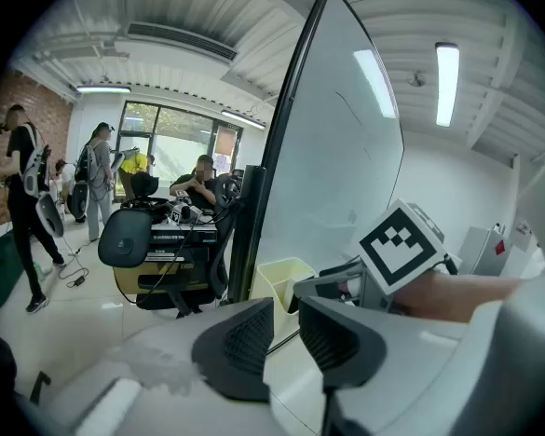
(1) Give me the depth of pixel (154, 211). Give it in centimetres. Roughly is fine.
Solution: Approx. 59 centimetres.
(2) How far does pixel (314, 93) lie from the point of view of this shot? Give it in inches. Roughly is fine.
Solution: Approx. 8 inches.
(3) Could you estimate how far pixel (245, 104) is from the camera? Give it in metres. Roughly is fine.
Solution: Approx. 2.94 metres.
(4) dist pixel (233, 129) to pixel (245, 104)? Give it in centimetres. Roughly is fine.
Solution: Approx. 74 centimetres.
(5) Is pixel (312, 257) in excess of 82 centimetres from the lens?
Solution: No.
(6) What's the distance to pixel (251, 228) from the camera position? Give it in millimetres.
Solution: Approx. 207 millimetres.
